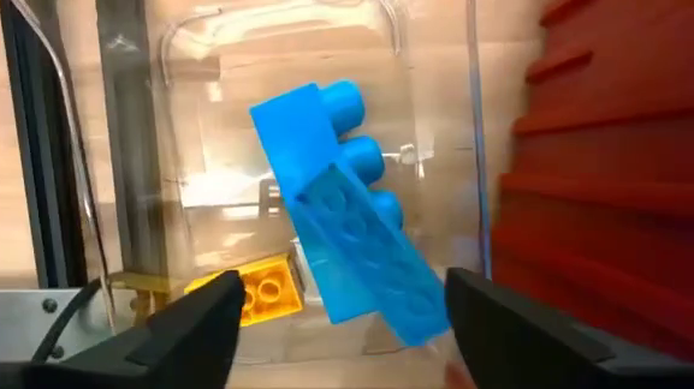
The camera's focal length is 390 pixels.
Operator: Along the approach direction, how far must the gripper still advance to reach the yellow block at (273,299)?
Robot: Around 104 millimeters to go.
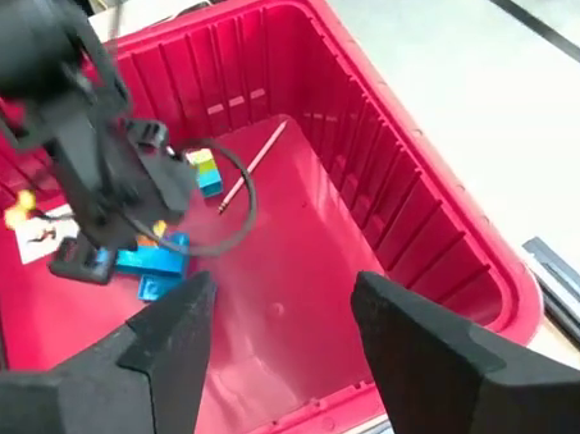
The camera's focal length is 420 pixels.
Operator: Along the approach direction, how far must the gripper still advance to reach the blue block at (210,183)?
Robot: Around 416 millimeters to go.
